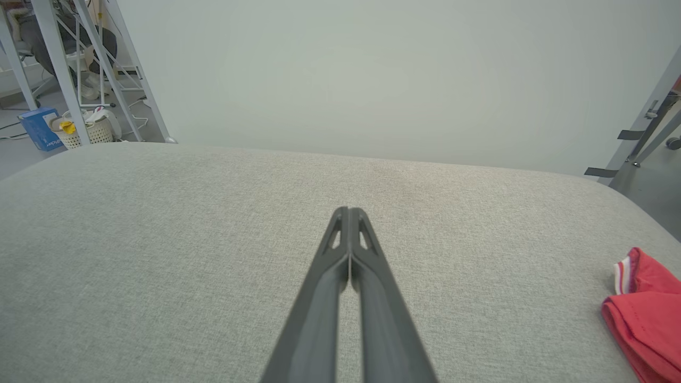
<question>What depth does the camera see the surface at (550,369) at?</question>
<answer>7.1 inches.</answer>
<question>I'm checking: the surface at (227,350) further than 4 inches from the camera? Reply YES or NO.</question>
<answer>YES.</answer>
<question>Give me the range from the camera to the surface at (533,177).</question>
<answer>14.8 inches.</answer>
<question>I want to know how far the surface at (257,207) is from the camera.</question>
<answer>12.2 inches.</answer>
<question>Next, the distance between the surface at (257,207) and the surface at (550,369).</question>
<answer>11.9 inches.</answer>
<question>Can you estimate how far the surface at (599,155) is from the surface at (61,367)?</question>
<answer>32.2 inches.</answer>
